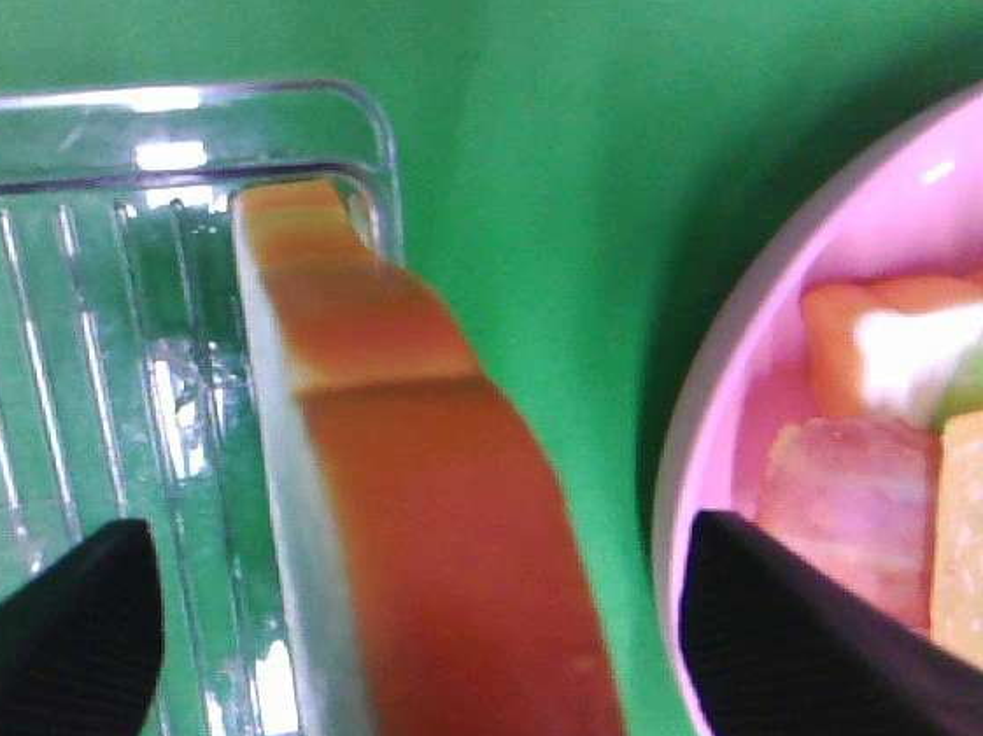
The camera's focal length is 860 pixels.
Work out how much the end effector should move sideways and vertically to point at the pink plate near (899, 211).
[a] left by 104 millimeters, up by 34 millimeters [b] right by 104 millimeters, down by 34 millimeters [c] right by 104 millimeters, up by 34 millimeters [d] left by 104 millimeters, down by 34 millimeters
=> c
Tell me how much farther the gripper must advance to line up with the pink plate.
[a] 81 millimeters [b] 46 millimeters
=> a
